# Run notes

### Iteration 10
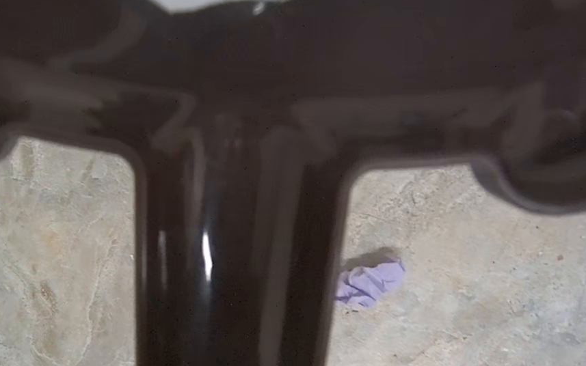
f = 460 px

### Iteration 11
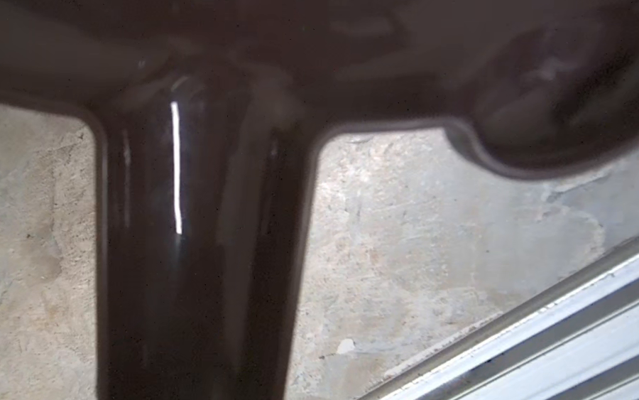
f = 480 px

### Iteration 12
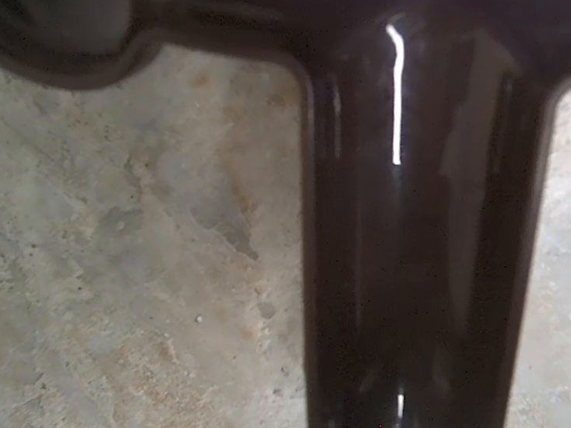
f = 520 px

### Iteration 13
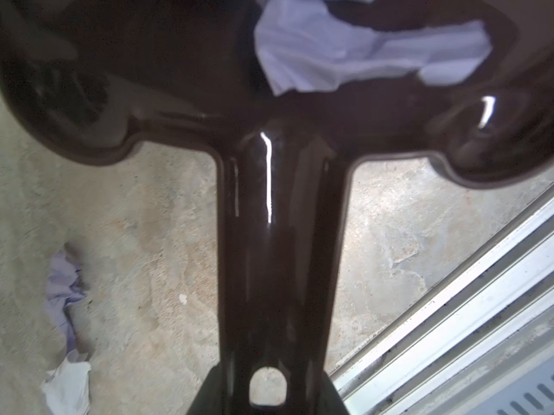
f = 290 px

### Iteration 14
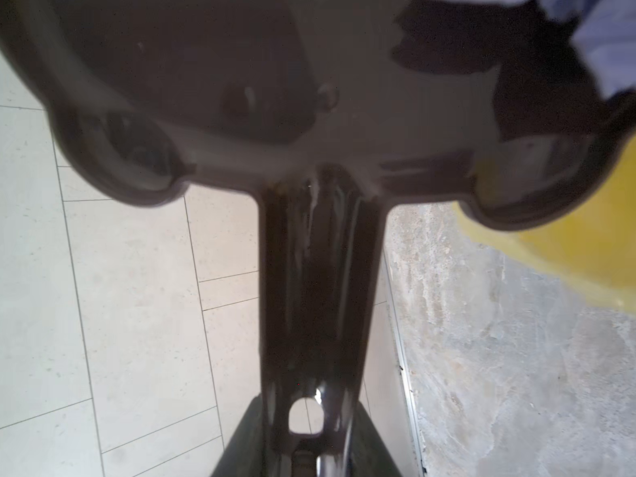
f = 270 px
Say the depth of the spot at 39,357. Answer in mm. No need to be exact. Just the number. 265
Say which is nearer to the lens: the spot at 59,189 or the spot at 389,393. spot at 59,189
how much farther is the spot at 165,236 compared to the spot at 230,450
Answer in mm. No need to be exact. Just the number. 290
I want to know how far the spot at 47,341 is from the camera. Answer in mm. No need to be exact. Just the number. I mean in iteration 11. 199
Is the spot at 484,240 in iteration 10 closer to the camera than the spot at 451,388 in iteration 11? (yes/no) No.
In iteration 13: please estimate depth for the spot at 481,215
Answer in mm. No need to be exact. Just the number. 194
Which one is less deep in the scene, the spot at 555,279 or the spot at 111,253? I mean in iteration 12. spot at 555,279
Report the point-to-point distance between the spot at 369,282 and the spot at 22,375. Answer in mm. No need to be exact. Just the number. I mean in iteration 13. 334
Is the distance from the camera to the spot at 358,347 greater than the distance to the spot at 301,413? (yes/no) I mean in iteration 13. Yes.
